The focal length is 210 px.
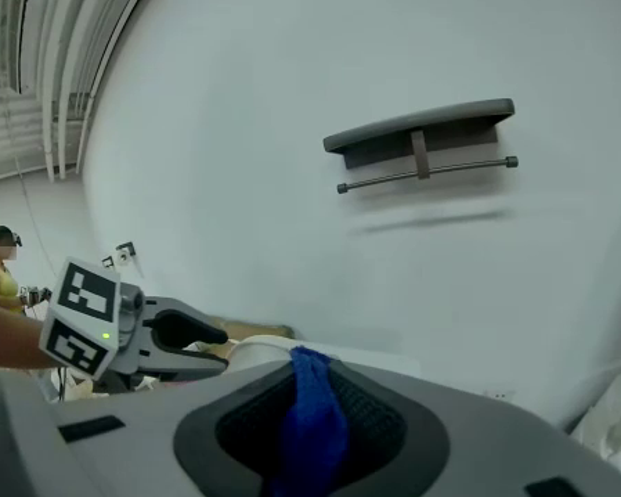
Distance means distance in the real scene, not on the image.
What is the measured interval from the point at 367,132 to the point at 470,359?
20.60 inches

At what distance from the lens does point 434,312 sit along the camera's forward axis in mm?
397

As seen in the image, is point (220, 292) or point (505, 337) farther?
point (220, 292)

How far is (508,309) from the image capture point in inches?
12.37

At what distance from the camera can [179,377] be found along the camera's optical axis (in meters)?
0.180

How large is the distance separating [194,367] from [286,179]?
429 millimetres

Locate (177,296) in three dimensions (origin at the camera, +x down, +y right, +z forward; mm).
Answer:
(256, -724, 1018)

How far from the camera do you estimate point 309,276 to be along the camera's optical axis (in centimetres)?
53.7

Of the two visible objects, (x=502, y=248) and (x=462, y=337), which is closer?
(x=502, y=248)

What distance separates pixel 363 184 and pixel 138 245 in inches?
58.68

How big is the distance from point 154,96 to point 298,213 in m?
0.951

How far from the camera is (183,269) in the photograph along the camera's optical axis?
89.2 centimetres

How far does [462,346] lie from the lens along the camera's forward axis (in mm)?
378

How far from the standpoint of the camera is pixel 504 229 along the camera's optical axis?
0.969 feet

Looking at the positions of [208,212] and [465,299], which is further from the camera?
[208,212]

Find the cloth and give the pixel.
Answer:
[309,440]

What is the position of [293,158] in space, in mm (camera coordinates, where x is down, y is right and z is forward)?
(-210, -39, 471)

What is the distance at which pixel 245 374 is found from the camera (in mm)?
83
